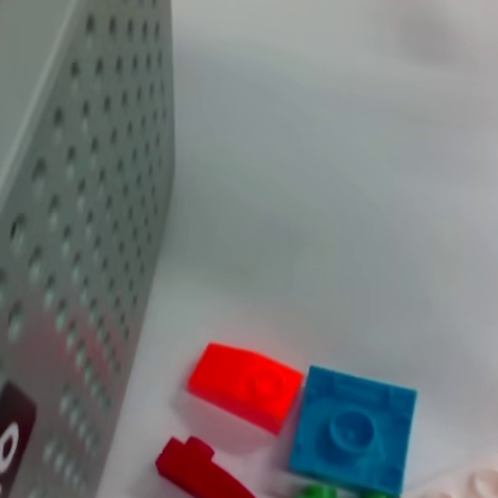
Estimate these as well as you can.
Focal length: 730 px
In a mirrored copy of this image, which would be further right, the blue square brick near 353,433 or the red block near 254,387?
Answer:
the red block
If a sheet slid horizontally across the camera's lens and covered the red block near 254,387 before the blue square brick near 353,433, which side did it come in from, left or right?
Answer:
left
